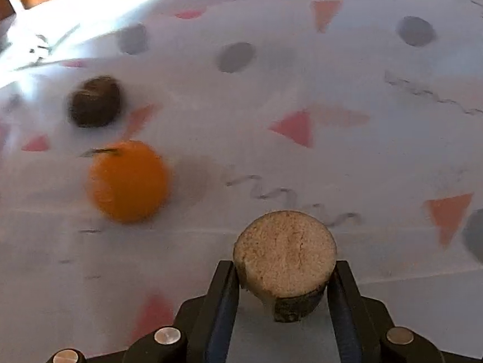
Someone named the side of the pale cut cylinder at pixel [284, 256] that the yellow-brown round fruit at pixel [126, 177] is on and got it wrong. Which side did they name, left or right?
Right
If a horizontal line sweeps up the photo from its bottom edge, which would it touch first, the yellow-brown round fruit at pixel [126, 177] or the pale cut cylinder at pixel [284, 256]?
The pale cut cylinder
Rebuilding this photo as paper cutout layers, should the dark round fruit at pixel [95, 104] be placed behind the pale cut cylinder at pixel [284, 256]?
Yes
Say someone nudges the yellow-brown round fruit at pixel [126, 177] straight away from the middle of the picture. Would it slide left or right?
Left
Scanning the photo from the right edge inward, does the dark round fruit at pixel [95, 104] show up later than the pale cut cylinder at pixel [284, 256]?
Yes
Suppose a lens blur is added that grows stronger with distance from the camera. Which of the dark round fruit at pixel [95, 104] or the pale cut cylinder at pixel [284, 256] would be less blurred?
The pale cut cylinder
